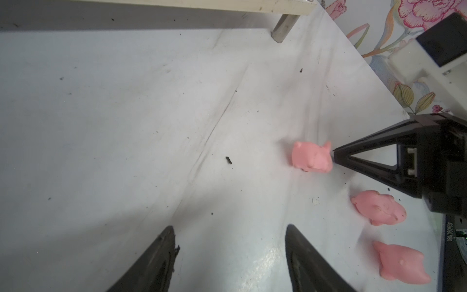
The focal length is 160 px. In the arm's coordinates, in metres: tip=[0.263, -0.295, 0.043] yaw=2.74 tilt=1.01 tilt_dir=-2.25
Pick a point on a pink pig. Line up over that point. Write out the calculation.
Pink pig: at (401, 259)
Spot straight below the gripper: (210, 235)
Error right in the image ≈ 0.180 m
Error up in the image ≈ -0.019 m
Image right, in the arm's axes = (cos(yaw), sin(yaw)) = (cos(2.74), sin(2.74)) = (-0.920, 0.391)
Image up, in the arm's axes = (-sin(yaw), cos(yaw)) = (-0.391, -0.920)
Move = error right · image right + error up · image up = 0.180 · (-0.920, 0.391) + (-0.019) · (-0.391, -0.920) = (-0.158, 0.088) m
Target = tip + move = (0.263, -0.295) + (-0.158, 0.088) = (0.105, -0.207) m
Length of the move = √((-0.158)² + 0.088²) = 0.181 m
Lined up before moving (within 0.02 m)? 0.181 ≥ 0.02, so no
